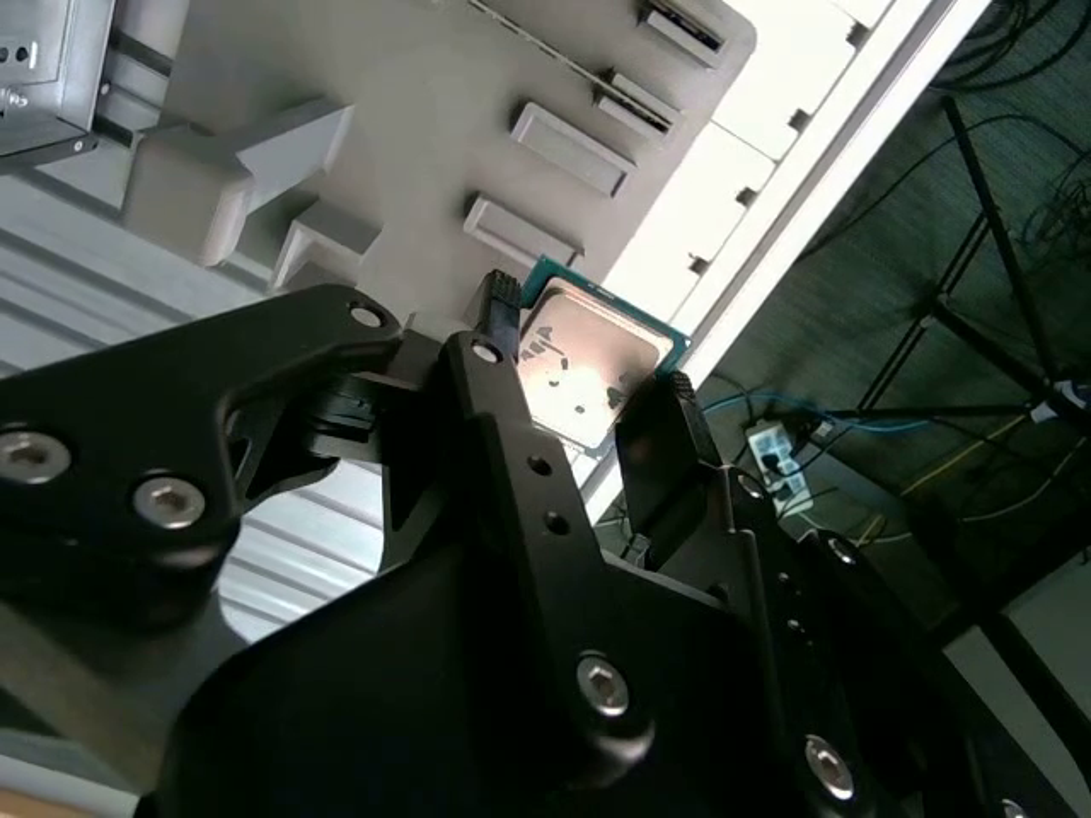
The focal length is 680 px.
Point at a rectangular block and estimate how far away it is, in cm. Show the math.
Location: (539, 128)
Edges: (518, 117), (624, 182)
Apparent size = sqrt((624 - 518)^2 + (182 - 117)^2) = 124 px
Real size: about 5.5 cm
Depth = focal length * real size / apparent size = 680 * 5.5 / 124 = 30.2 cm
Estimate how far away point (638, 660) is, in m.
0.07
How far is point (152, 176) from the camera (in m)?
0.18
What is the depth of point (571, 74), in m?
0.29
